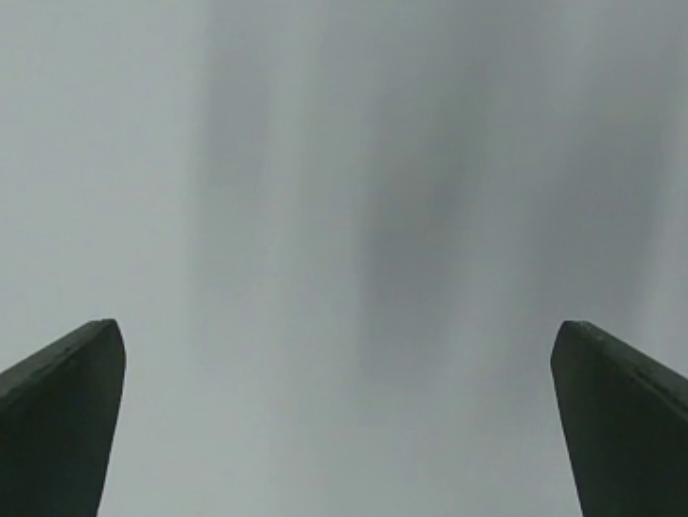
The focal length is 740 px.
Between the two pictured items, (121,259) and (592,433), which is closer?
(592,433)

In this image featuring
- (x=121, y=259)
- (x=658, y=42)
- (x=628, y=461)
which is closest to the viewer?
(x=628, y=461)

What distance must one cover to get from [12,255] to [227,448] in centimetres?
13.8

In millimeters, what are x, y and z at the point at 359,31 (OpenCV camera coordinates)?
(4, -85, 285)

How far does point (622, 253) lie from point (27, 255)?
0.826 ft

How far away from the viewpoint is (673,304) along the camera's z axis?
240 mm

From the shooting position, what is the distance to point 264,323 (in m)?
0.29

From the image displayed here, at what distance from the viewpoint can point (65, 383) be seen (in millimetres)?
109

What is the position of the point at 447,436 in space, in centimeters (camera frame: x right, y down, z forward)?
(3.6, 6.5, 26.0)

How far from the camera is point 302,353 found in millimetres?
281

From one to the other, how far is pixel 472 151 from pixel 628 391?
165 mm

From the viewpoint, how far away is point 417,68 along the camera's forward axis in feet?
0.91

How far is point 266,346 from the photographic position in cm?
28.6

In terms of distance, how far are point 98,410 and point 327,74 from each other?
0.628 ft

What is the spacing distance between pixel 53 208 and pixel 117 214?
0.04 m

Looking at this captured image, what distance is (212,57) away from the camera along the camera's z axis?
1.001ft

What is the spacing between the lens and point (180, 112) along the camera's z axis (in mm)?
308

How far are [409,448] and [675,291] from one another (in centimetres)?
10.6

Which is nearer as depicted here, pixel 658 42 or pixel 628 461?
pixel 628 461

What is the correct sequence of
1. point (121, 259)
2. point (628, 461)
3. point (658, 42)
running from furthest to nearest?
point (121, 259), point (658, 42), point (628, 461)

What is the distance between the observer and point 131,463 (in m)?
0.30

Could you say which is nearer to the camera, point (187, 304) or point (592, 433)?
point (592, 433)

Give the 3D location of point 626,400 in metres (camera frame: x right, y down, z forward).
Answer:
(0.043, 0.022, 0.112)
